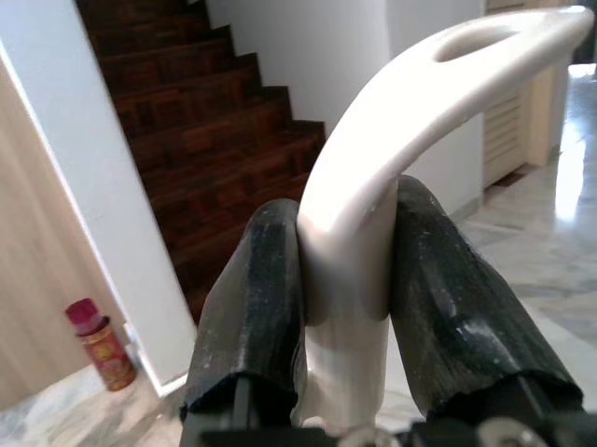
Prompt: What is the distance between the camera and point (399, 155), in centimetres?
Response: Around 6 centimetres.

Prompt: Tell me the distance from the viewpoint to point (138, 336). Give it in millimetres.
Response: About 950 millimetres.

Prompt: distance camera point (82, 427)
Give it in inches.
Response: The depth is 43 inches.

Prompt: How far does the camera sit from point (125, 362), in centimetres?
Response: 118 centimetres or so.

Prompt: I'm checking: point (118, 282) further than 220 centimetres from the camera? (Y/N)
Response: N

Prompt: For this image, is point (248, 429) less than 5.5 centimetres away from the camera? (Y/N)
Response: N

